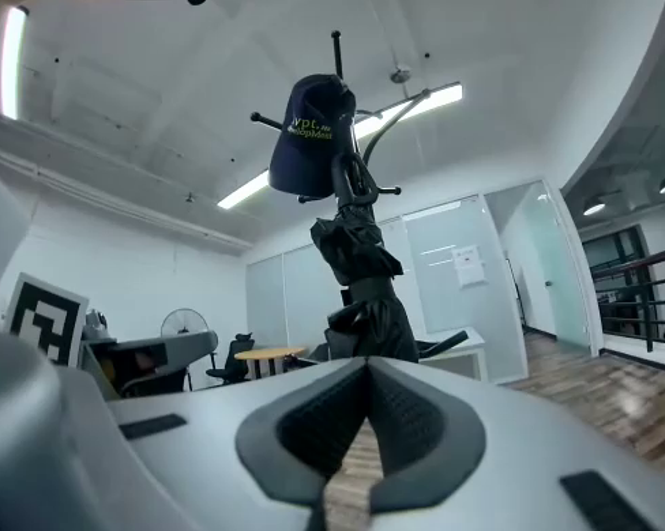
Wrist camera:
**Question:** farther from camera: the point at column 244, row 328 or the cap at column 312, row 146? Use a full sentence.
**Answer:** Comparing how far the point at column 244, row 328 and the cap at column 312, row 146 are from the camera, the farther is the point at column 244, row 328.

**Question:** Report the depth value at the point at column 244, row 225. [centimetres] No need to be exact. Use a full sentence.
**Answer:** Measured from the camera, the point at column 244, row 225 is 454 centimetres away.

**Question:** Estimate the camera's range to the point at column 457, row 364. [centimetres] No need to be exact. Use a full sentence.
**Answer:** Relative to the camera, the point at column 457, row 364 sits at a depth of 208 centimetres.

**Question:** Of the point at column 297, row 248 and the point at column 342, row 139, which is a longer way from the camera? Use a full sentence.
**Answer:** Of the point at column 297, row 248 and the point at column 342, row 139, the one farther from the camera is the point at column 297, row 248.

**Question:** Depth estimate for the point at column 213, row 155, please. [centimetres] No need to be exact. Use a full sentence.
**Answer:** Measured from the camera, the point at column 213, row 155 is 298 centimetres away.

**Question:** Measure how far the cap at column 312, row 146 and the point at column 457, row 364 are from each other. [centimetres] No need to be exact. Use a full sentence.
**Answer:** distance from the cap at column 312, row 146 to the point at column 457, row 364 is roughly 272 centimetres

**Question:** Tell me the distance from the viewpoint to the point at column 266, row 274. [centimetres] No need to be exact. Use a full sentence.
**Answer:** In this image, the depth of the point at column 266, row 274 is roughly 400 centimetres.

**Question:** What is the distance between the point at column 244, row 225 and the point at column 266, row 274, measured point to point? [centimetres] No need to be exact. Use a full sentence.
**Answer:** The point at column 266, row 274 lies at a distance from the point at column 244, row 225 of about 139 centimetres.

